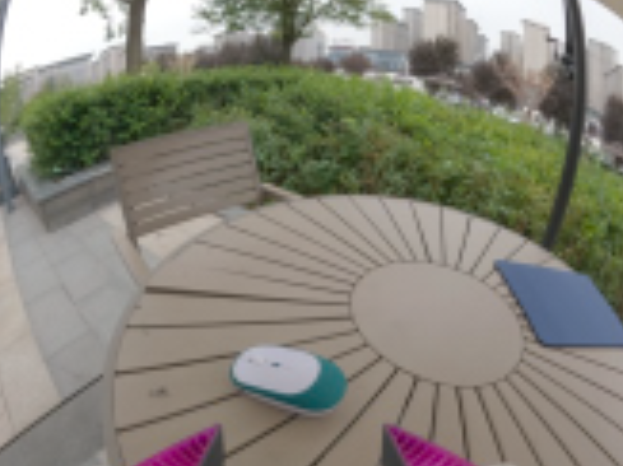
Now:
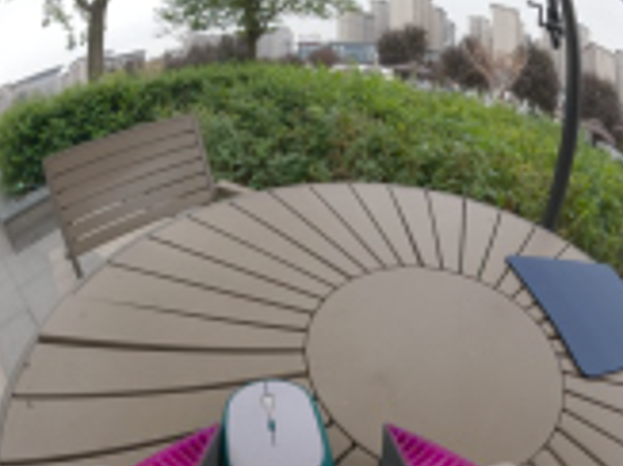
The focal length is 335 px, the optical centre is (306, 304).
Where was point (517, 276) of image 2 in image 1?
[501, 275]
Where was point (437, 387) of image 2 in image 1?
[432, 335]
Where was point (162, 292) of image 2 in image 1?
[244, 264]
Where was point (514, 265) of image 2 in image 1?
[499, 266]
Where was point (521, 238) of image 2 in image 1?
[512, 248]
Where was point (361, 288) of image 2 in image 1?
[385, 273]
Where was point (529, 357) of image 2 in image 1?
[500, 326]
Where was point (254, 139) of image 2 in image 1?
[288, 144]
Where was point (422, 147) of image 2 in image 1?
[445, 164]
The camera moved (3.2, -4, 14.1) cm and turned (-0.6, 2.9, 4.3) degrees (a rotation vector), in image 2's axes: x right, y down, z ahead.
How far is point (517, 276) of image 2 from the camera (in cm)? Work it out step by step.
Same point in image 1: (501, 275)
Lens distortion: too large to triangulate
Estimated depth ≈ 34.4 cm
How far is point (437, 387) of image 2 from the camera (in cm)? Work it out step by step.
Same point in image 1: (432, 335)
Lens distortion: too large to triangulate
Estimated depth ≈ 22.8 cm
